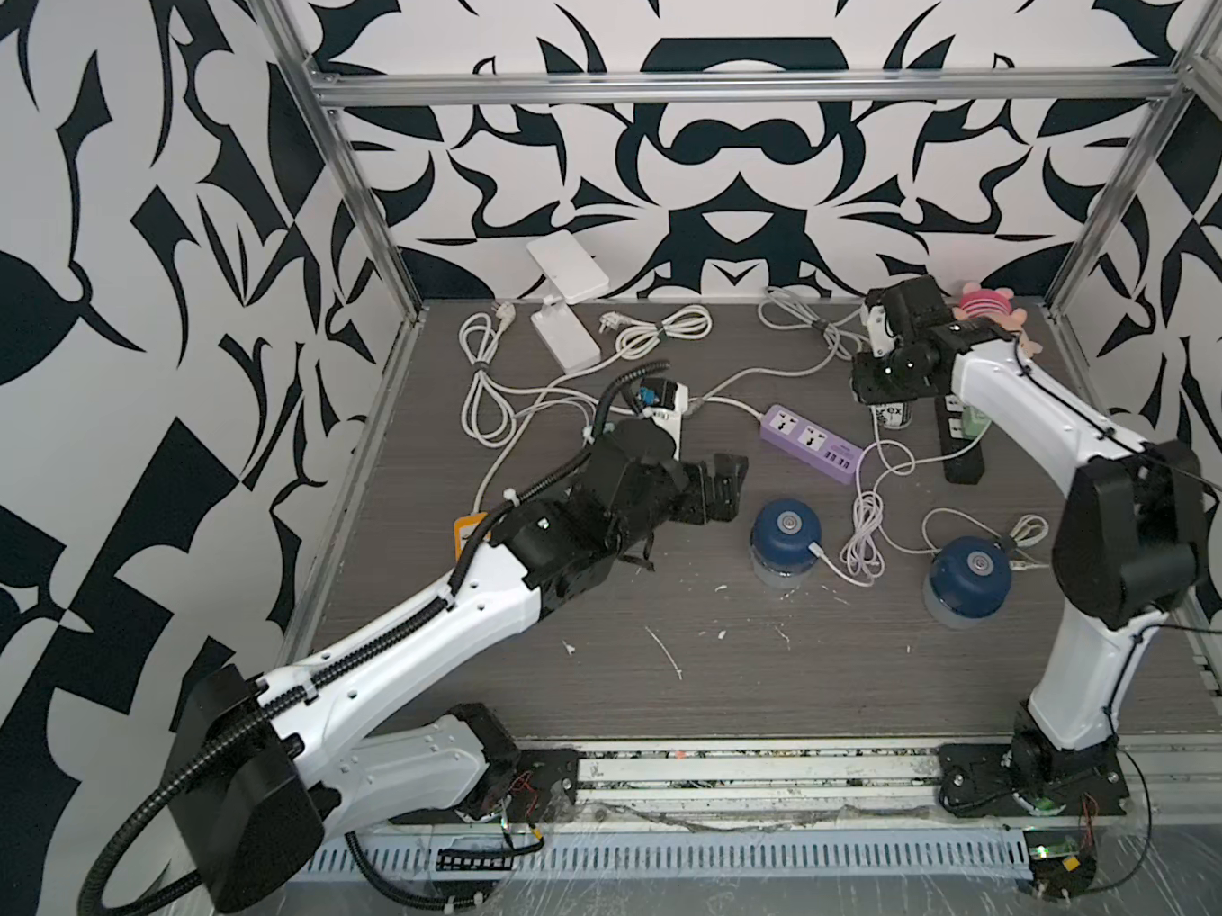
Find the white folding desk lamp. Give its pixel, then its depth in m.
(572, 277), 0.913 m
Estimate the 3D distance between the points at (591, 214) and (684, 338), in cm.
25.3
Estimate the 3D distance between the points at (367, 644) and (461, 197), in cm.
81.3
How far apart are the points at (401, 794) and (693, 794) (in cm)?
33.9
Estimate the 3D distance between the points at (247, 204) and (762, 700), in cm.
86.4
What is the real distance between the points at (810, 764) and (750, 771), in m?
0.068
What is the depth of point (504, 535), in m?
0.538
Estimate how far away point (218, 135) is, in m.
0.782
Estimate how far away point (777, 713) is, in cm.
80.4
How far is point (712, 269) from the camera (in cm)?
121.3
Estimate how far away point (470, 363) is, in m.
1.117
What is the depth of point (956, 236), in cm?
116.5
